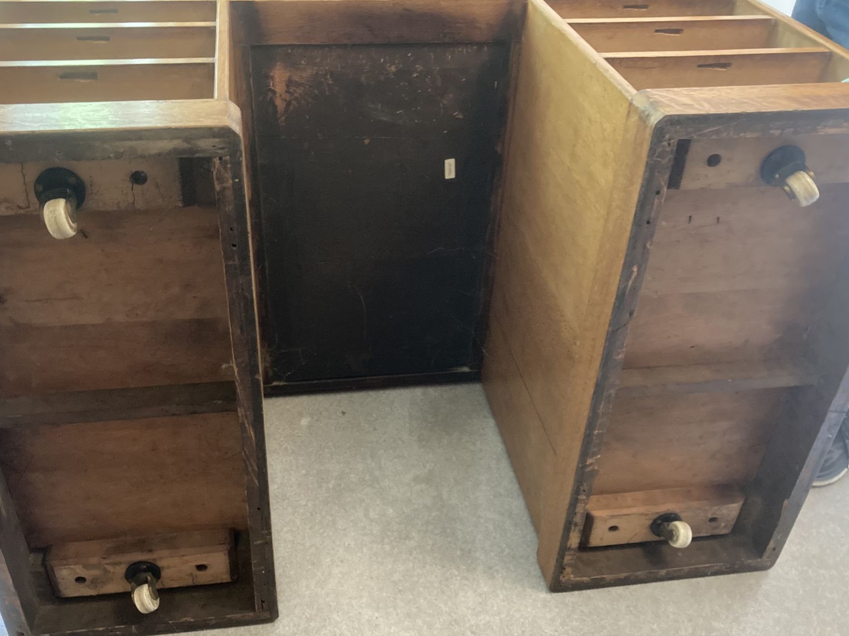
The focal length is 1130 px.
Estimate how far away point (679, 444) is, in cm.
168.8
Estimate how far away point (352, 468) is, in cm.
191.4
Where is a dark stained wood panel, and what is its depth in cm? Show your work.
Position in the image: (375, 204)
Opposite edges: (359, 374), (387, 47)
Span in the image = √((387 − 359)² + (374 − 47)²) = 328 px
Real span ≈ 54.2 cm
Distance = focal length × real span ÷ span in the image = 1130 × 54.2 ÷ 328 = 186.7 cm
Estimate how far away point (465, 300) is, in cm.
200.5
